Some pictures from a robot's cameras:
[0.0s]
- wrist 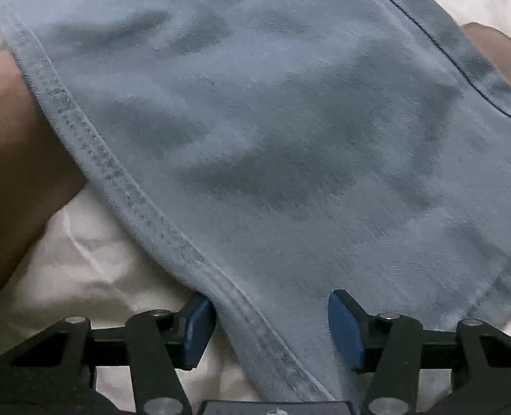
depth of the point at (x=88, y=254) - 16.6 centimeters
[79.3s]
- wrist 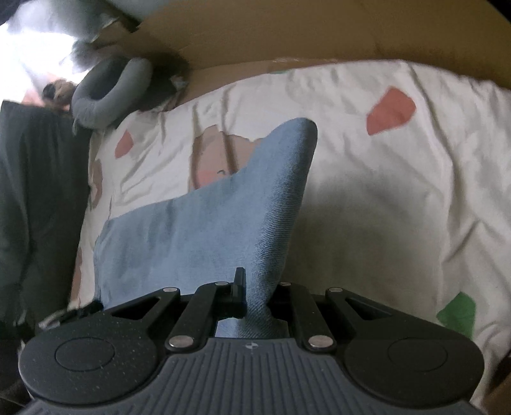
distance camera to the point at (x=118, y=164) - 51.3 centimeters
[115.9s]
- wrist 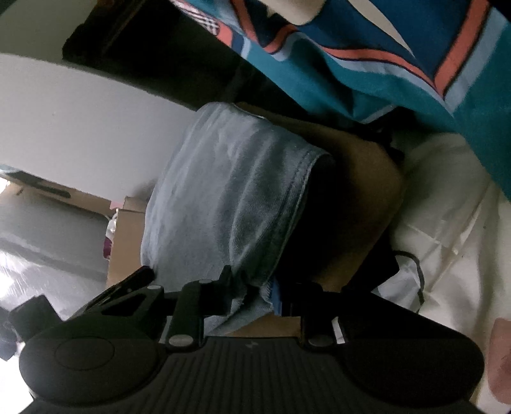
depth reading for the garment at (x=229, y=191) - 16.8 centimeters
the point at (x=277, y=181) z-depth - 13.7 centimeters
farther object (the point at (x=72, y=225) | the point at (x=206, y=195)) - the point at (x=72, y=225)
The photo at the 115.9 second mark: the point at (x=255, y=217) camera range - 13.5 centimeters
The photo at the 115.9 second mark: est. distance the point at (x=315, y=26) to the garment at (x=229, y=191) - 12.1 centimeters
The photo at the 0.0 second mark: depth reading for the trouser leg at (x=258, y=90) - 18.1 centimeters
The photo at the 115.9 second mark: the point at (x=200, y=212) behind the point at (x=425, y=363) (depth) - 15.9 centimeters
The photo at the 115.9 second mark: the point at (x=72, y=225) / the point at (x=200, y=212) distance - 76.5 centimeters
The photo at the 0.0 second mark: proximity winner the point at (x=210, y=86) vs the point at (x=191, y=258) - the point at (x=191, y=258)
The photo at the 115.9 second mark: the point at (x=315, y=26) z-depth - 8.2 centimeters
